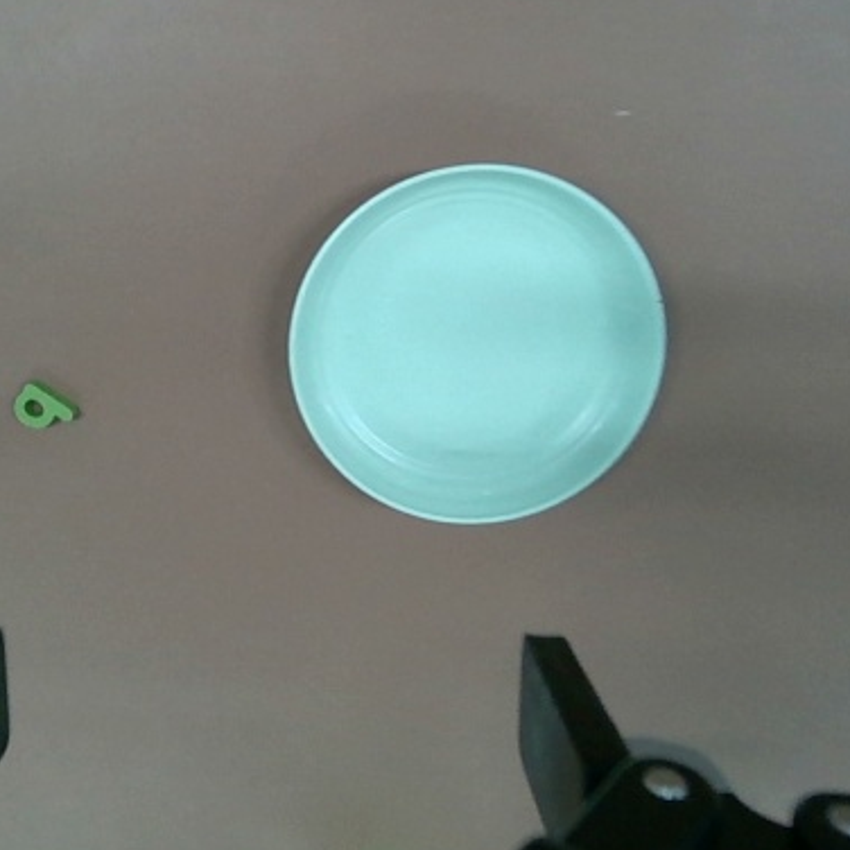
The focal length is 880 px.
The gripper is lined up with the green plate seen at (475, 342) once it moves 3.7 in to the right and 0.7 in up.
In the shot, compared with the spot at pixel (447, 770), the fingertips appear higher.
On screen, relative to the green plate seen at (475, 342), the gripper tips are lower.
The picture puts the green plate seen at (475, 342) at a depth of 19.1 in.
